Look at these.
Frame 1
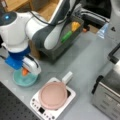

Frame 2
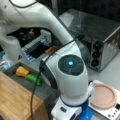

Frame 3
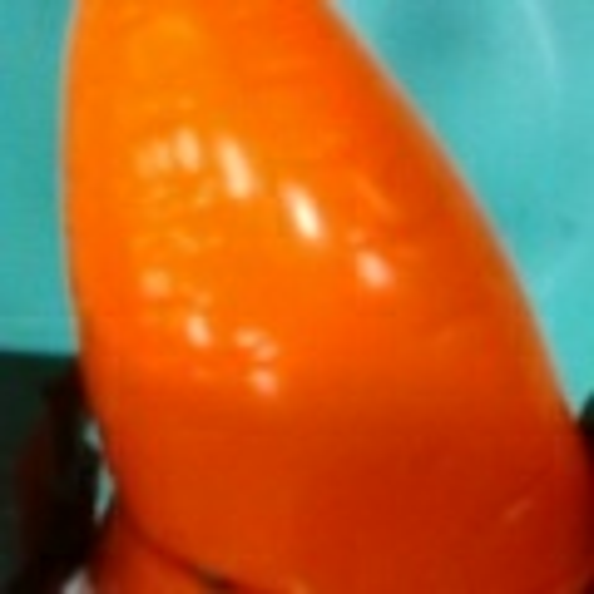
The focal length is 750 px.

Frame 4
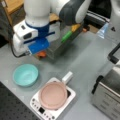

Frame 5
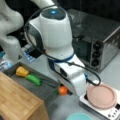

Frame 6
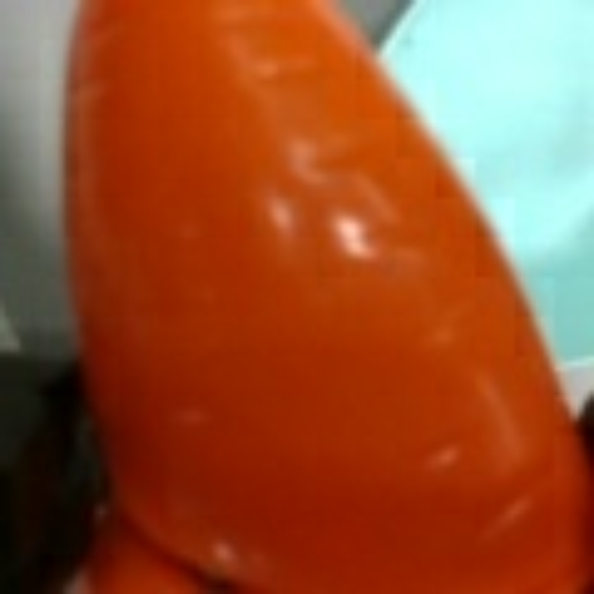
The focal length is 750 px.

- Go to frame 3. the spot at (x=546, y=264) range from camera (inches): 6
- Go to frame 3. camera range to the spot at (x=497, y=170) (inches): 6
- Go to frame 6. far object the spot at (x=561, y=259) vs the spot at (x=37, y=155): spot at (x=561, y=259)
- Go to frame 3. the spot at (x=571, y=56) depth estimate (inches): 5
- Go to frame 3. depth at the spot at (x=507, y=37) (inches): 5
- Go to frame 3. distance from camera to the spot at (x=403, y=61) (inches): 5
